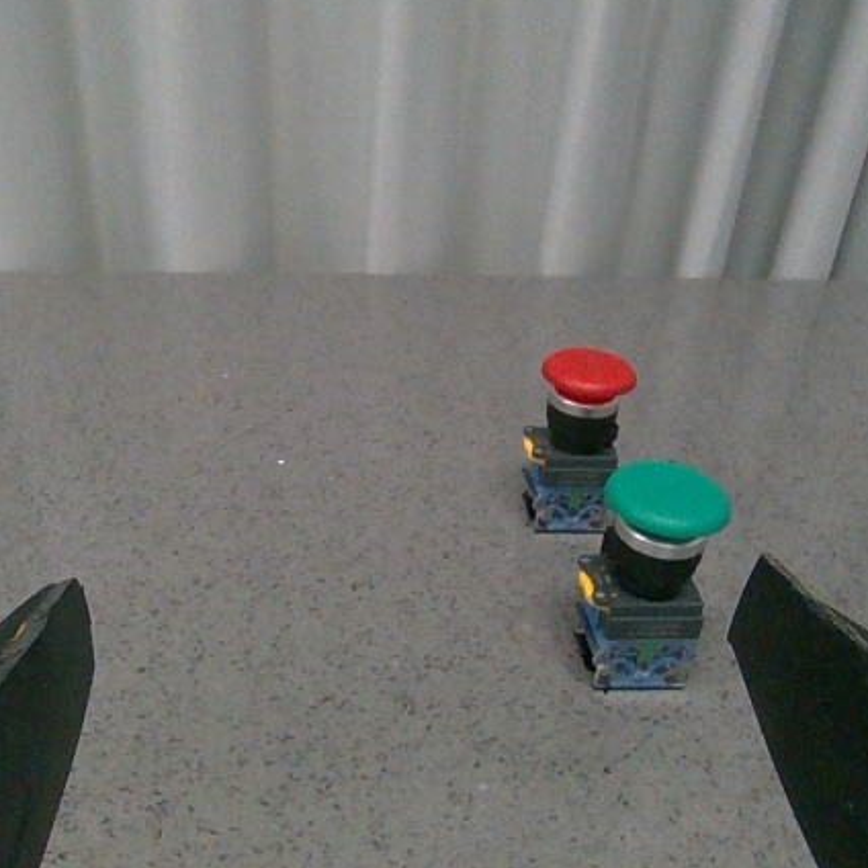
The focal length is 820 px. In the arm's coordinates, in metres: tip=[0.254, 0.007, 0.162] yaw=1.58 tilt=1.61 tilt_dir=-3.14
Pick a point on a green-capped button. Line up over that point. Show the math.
Green-capped button: at (668, 502)
Spot straight below the gripper: below the image
Error right in the image ≈ 0.103 m
Error up in the image ≈ 0.137 m
Image right, in the arm's axes = (cos(yaw), sin(yaw)) = (cos(1.58), sin(1.58)) = (-0.009, 1.000)
Image up, in the arm's axes = (-sin(yaw), cos(yaw)) = (-1.000, -0.009)
Move = error right × image right + error up × image up = 0.103 × (-0.009, 1.000) + 0.137 × (-1.000, -0.009) = (-0.138, 0.102) m
New position = tip + move = (0.254, 0.007) + (-0.138, 0.102) = (0.116, 0.109) m
Length of the move = √((-0.138)² + 0.102²) = 0.172 m
Lined up before the move (within 0.02 m)? 0.172 ≥ 0.02, so no
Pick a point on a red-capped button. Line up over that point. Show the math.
Red-capped button: at (586, 375)
Spot straight below the gripper: below the image
Error right in the image ≈ 0.102 m
Error up in the image ≈ 0.228 m
Image right, in the arm's axes = (cos(yaw), sin(yaw)) = (cos(1.58), sin(1.58)) = (-0.009, 1.000)
Image up, in the arm's axes = (-sin(yaw), cos(yaw)) = (-1.000, -0.009)
Move = error right × image right + error up × image up = 0.102 × (-0.009, 1.000) + 0.228 × (-1.000, -0.009) = (-0.229, 0.100) m
New position = tip + move = (0.254, 0.007) + (-0.229, 0.100) = (0.025, 0.107) m
Length of the move = √((-0.229)² + 0.100²) = 0.250 m
Lined up before the move (within 0.02 m)? 0.250 ≥ 0.02, so no
